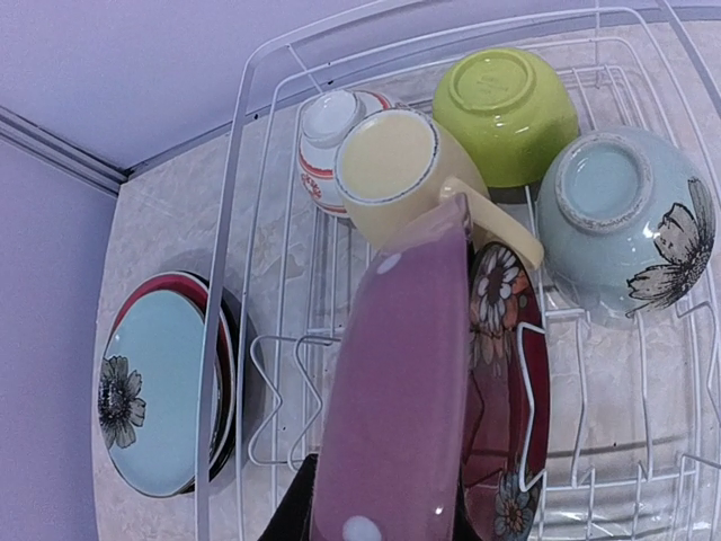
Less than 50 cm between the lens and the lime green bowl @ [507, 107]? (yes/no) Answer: yes
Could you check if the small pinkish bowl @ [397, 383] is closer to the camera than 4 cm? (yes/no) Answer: no
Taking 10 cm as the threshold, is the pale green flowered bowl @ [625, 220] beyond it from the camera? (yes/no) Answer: yes
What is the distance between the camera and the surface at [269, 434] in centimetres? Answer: roughly 31.3 cm
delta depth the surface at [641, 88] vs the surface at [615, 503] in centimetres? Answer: roughly 6.2 cm
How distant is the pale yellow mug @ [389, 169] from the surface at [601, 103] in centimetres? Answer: roughly 22.6 cm
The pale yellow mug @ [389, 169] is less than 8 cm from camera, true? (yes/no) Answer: no
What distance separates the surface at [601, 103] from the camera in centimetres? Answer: roughly 27.0 cm
